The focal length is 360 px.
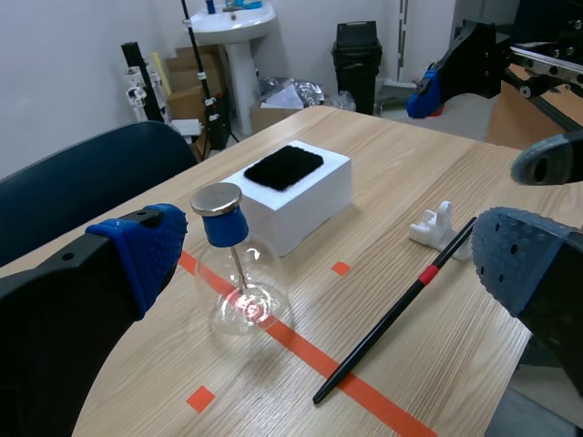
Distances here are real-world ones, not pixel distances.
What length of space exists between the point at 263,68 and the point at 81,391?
9.438 ft

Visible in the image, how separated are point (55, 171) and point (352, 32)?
2278mm

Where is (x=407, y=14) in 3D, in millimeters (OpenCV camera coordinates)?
(789, -1476, 2478)

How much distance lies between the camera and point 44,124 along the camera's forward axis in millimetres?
1436

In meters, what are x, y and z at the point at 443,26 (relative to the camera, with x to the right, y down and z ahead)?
(1.024, -1.370, 2.447)

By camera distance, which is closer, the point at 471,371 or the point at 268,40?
the point at 471,371

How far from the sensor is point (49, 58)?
145.0 centimetres

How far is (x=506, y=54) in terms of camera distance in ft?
0.897

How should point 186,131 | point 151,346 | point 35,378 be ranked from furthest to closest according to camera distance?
1. point 186,131
2. point 151,346
3. point 35,378

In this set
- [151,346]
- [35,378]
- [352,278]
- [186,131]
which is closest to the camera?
[35,378]

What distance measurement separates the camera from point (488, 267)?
0.338 feet

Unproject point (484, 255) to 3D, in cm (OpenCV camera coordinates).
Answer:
(5.6, 0.9, 10.5)

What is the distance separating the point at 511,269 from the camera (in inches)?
3.66

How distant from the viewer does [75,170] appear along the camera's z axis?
0.644m

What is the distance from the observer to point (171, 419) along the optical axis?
1.067 ft

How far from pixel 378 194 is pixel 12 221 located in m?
0.590

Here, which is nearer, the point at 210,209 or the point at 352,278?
the point at 210,209

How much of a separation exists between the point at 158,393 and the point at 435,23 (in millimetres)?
2841

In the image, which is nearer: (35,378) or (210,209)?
(35,378)

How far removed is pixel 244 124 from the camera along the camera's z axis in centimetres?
265.2

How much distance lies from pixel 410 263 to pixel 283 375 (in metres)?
0.211

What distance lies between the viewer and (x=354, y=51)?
7.824 ft

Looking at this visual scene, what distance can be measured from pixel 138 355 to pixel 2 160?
1.334 meters
